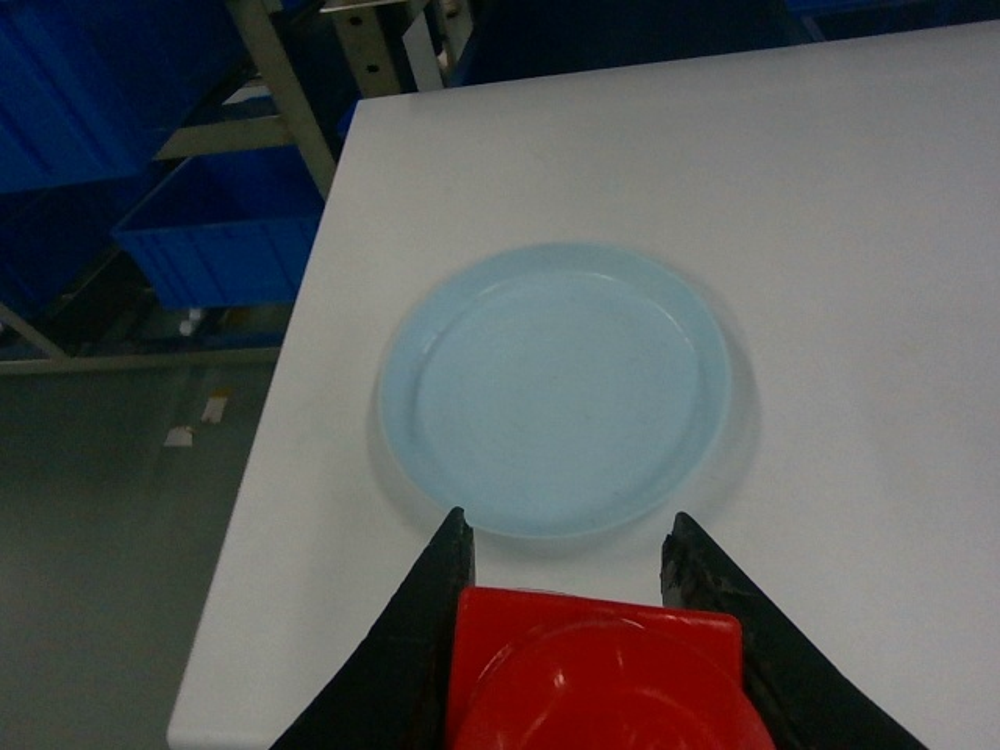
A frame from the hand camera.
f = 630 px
Operator: How far does the counter lie from the point of view of this shot, in centimetres?
Robot: 38.2
Operator: For a two-finger grasp, how wide is the plate, in centimetres?
Robot: 18.3
Operator: Identify whichever of the plate and the red block lies farther from the camera.
Robot: plate
Operator: Using depth, how far is the red block from the plate, in centimetres?
Robot: 27.9
